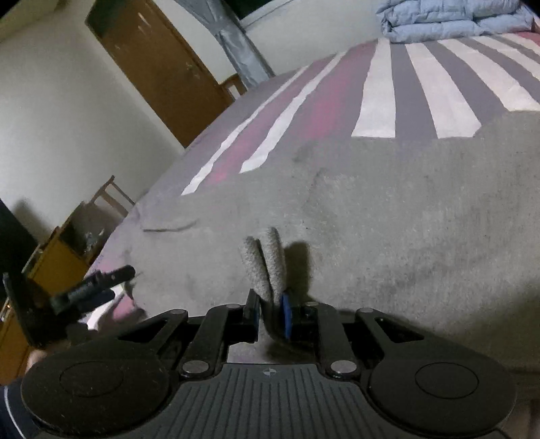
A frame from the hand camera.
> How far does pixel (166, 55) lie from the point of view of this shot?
approximately 154.1 cm
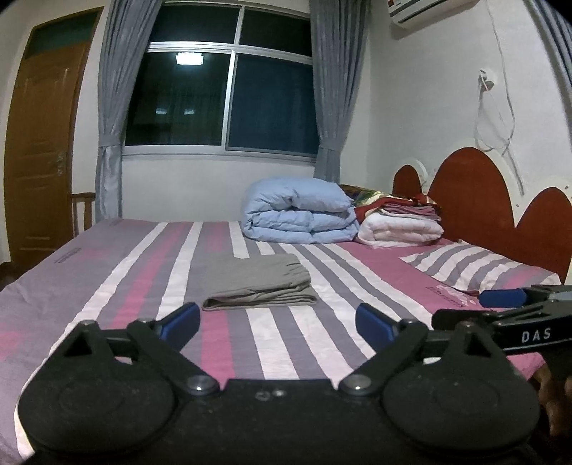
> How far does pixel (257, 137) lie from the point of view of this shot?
approximately 195.9 cm
